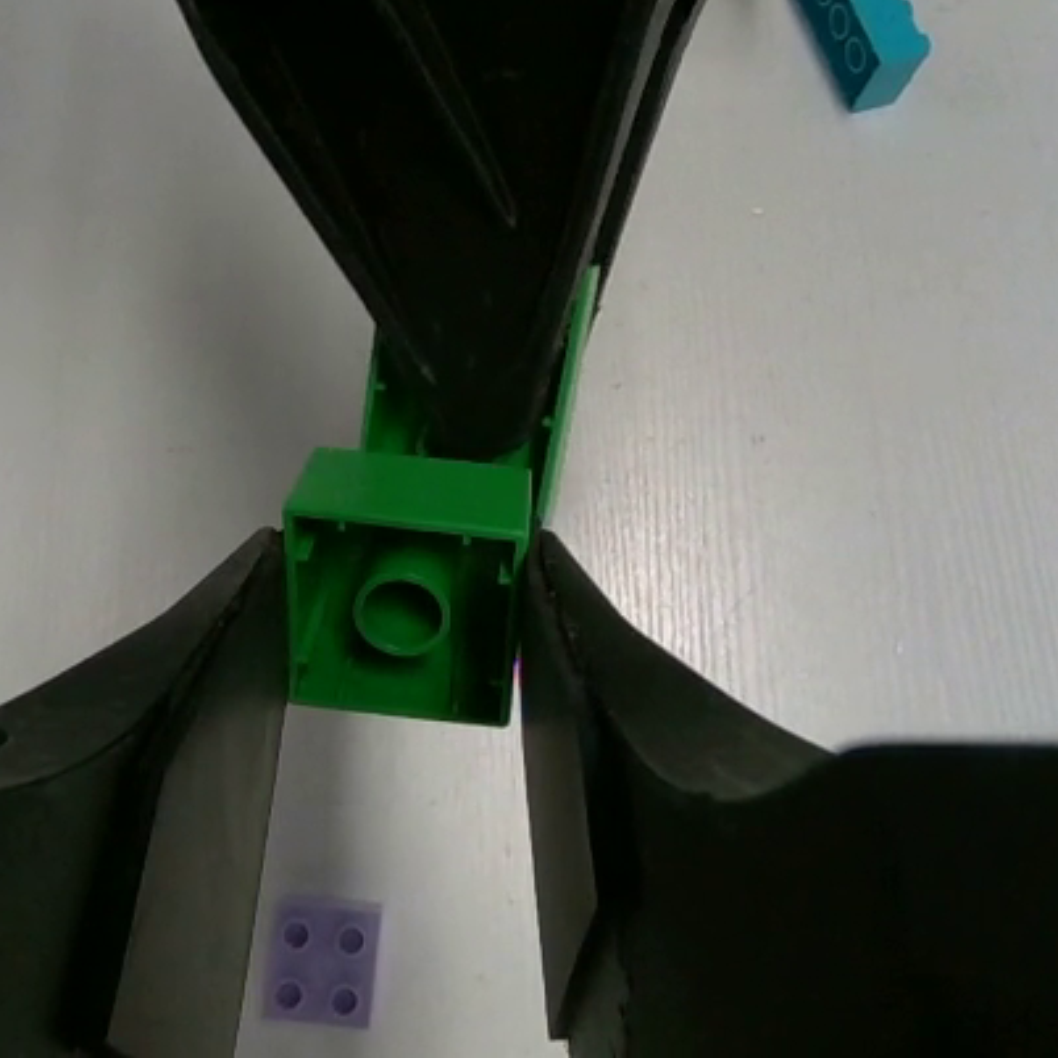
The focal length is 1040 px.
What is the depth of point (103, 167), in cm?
39.3
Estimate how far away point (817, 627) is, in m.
0.35
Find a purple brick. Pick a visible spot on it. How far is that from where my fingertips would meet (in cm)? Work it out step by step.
Where the fingertips would meet: at (407, 557), depth ~ 14.9 cm
Purple brick: at (325, 940), depth ~ 30.0 cm
Forward = object depth - fingertip depth = 30.0 - 14.9 = 15.1 cm
Right of the fingertips ~ -3.0 cm
Down from the fingertips ~ 12.9 cm
Distance = sqrt(forward**2 + right**2 + down**2) = sqrt(15.1**2 + (-3.0)**2 + 12.9**2) = 20.1 cm
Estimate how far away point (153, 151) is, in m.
0.40
